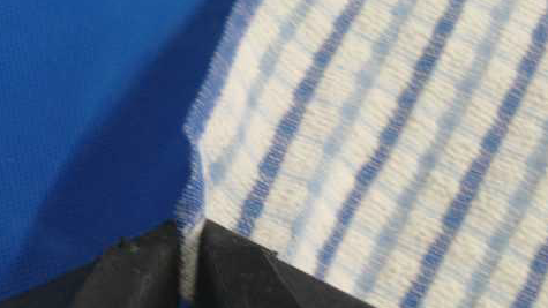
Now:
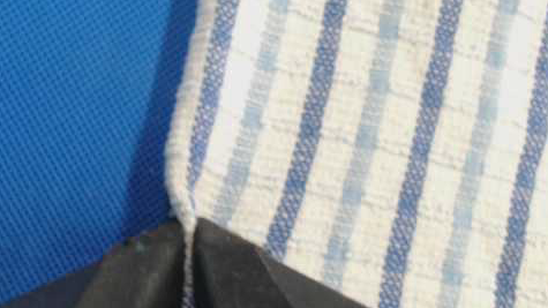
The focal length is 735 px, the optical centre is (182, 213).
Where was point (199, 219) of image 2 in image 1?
moved
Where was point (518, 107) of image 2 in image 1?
out of view
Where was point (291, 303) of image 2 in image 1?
on the gripper
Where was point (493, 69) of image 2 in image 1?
out of view
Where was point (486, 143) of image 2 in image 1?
out of view
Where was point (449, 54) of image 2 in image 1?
out of view
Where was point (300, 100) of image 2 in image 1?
out of view
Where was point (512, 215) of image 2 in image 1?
out of view
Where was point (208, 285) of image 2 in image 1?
on the gripper
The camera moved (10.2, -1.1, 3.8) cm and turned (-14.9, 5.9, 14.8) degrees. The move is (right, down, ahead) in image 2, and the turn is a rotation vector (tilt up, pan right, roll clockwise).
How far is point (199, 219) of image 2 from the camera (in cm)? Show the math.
Same point in image 1: it moved, so can't triangulate
Estimated depth ≈ 15.0 cm
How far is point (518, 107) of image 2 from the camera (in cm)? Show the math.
Same point in image 1: out of view, so can't triangulate
Estimated depth ≈ 17.1 cm
